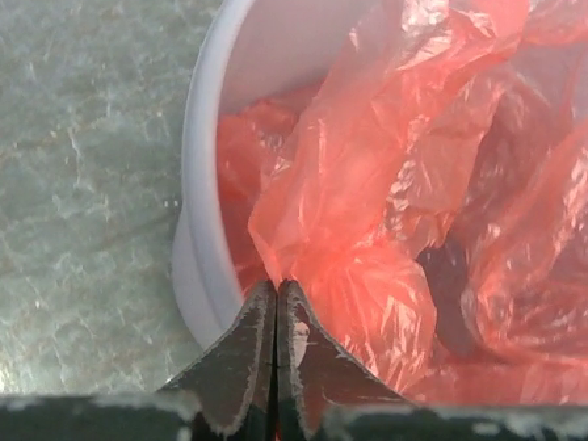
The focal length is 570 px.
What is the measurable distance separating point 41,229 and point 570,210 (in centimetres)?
33.7

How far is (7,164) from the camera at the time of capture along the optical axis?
15.71 inches

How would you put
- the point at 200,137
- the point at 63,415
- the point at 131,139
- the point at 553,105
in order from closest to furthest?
the point at 63,415 < the point at 200,137 < the point at 553,105 < the point at 131,139

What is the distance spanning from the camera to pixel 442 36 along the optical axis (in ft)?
0.580

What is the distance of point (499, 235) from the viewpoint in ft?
0.730

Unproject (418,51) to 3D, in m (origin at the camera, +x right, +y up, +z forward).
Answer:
(0.037, 0.051, 0.173)

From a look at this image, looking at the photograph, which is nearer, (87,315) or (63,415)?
(63,415)

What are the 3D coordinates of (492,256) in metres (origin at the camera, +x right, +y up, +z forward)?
(0.077, -0.014, 0.221)

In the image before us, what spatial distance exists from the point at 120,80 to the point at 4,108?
0.085 m

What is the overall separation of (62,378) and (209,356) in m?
0.337

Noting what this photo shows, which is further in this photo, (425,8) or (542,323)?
(542,323)

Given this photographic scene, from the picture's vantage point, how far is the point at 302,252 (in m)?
0.148

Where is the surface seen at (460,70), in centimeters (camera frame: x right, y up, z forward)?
(5.4, 4.9, 18.4)

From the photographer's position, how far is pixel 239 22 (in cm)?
17.8

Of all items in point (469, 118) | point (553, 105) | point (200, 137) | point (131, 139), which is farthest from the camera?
point (131, 139)

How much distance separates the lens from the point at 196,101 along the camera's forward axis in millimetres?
170

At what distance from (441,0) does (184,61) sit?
31.8cm

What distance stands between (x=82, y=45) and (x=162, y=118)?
3.23 inches

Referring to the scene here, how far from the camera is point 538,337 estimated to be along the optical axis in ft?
0.719

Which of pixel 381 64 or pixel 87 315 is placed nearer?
pixel 381 64

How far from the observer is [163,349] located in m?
0.410

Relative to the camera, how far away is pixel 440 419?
0.106 feet

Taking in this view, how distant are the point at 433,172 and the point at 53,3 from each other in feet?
1.194
